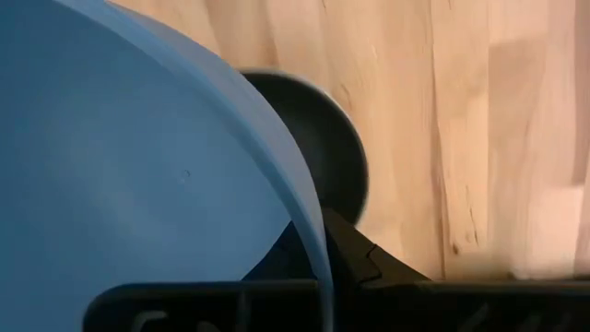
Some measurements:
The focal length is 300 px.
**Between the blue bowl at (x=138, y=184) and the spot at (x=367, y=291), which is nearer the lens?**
spot at (x=367, y=291)

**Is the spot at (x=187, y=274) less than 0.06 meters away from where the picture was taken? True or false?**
false

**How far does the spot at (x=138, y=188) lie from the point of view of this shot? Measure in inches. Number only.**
5.3

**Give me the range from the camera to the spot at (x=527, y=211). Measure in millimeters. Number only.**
317

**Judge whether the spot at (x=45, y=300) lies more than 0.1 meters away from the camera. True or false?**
true

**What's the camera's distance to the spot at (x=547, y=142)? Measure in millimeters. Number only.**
287

